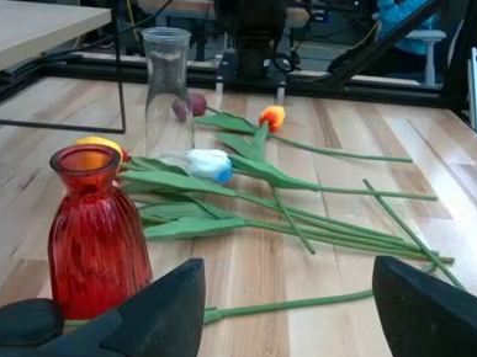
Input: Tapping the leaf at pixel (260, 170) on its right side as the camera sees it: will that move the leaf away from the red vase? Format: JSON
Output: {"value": "no"}
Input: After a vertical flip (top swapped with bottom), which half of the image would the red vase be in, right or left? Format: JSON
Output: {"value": "left"}
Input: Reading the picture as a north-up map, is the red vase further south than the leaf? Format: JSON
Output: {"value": "yes"}
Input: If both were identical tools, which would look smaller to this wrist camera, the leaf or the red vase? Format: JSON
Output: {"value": "the leaf"}
